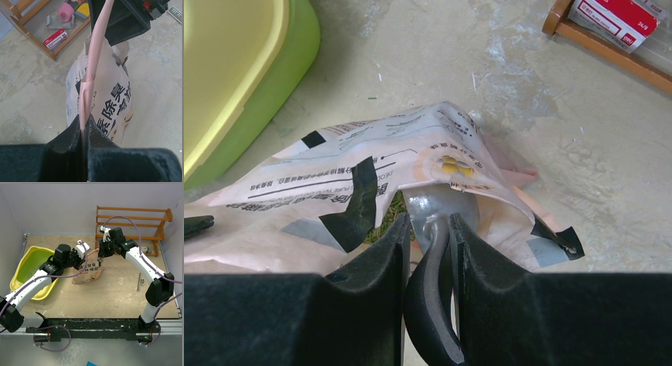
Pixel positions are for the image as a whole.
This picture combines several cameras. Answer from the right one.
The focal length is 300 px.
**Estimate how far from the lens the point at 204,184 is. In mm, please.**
417 millimetres

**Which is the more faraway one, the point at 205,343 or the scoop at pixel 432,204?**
the scoop at pixel 432,204

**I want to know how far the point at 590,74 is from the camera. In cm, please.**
29.6 centimetres

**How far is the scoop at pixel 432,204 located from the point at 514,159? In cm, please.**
18.6 centimetres

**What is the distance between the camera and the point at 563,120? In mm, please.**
308 millimetres

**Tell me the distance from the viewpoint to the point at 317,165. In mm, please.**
216 millimetres

